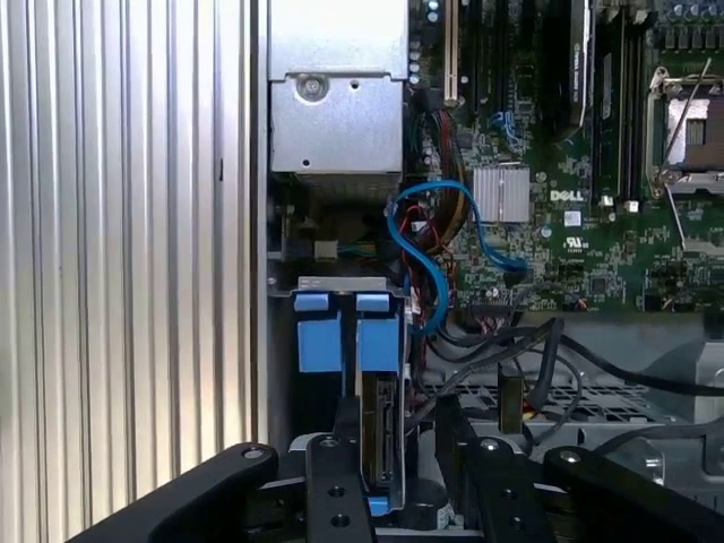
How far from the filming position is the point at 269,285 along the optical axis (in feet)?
0.715

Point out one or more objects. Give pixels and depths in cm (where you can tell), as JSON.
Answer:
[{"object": "blue data cable", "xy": [437, 282]}, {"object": "disk", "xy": [381, 425], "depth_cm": 22.9}]

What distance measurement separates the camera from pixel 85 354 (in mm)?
378

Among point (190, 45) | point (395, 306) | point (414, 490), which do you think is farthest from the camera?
point (190, 45)

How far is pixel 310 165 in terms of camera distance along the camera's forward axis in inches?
8.33

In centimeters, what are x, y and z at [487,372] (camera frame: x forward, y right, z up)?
(36.8, 10.3, -7.8)

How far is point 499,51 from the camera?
34.5 cm

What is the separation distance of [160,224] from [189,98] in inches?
4.22

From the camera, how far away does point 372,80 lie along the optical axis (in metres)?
0.209

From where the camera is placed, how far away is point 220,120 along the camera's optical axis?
0.371 metres

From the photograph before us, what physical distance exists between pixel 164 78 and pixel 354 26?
0.765ft

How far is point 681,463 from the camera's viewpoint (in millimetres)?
281

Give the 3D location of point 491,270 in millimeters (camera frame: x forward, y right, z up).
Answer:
(355, 103, 5)

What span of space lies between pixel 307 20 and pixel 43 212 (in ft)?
0.988

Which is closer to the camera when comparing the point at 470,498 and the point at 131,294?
the point at 470,498

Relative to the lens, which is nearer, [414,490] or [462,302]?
[414,490]

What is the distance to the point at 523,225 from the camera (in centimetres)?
35.3

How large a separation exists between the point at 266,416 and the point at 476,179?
0.237m
